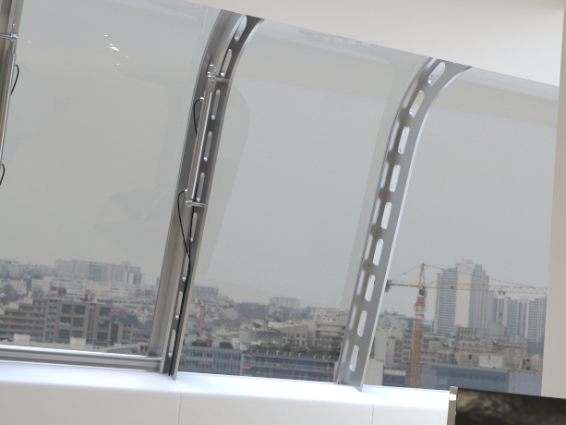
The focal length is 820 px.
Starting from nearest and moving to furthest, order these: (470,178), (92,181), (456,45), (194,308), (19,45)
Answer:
(456,45)
(19,45)
(92,181)
(194,308)
(470,178)

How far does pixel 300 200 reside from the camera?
20.7ft

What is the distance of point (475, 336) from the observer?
23.4ft

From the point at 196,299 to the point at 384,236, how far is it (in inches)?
61.0

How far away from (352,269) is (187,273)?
1.45 meters

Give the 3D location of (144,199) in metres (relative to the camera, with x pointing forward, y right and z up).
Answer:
(5.87, -1.00, 0.10)

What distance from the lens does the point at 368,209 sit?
21.4 ft

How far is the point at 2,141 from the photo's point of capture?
5.16m

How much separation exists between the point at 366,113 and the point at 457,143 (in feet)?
2.86

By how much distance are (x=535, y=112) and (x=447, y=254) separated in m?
1.34

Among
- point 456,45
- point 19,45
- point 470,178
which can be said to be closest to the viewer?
point 456,45

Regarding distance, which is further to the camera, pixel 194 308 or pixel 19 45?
pixel 194 308

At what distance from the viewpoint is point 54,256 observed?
18.7 feet

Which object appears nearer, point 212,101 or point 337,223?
point 212,101

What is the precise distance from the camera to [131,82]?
223 inches

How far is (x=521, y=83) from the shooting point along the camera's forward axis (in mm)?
6449

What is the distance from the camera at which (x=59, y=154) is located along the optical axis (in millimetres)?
5594

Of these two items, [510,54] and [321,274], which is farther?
[321,274]

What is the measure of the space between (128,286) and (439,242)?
2.59 m

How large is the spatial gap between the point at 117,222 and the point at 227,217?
0.83m

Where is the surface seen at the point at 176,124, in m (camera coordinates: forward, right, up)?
(5.85, -0.76, 0.63)

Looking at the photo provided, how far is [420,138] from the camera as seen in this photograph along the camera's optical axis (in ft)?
21.6

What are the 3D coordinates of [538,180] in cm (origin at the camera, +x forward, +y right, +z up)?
(706, 215, 26)
